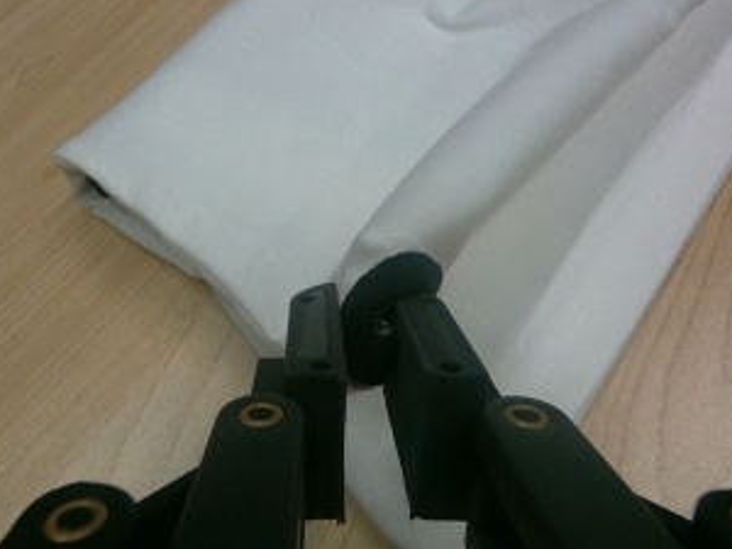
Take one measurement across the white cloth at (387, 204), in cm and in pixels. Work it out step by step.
True span ≈ 19.9 cm
Edge pixels: (86, 204), (708, 204)
Span in the image = 708 - 86 = 622 px
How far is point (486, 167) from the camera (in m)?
0.13
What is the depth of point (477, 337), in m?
0.14
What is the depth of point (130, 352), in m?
0.16
